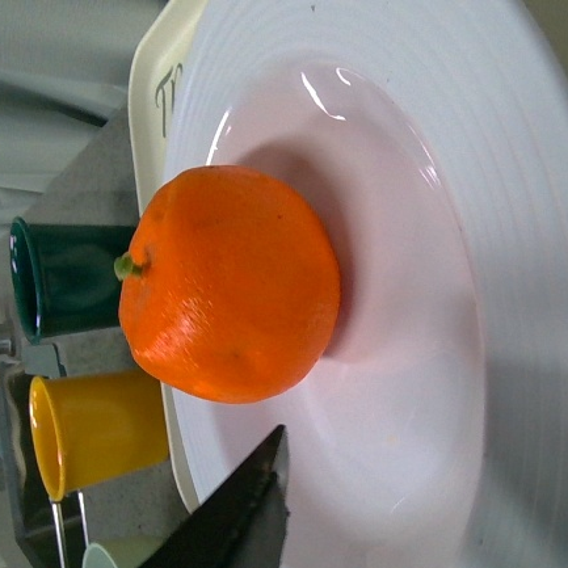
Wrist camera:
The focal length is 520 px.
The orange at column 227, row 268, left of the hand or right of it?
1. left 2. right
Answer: 1.
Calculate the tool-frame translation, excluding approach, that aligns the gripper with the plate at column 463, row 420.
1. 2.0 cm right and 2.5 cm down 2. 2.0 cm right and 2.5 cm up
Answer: 1.
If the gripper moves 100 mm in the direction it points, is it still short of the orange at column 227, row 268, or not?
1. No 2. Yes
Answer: 1.
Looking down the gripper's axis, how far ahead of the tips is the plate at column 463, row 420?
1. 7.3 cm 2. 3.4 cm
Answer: 2.
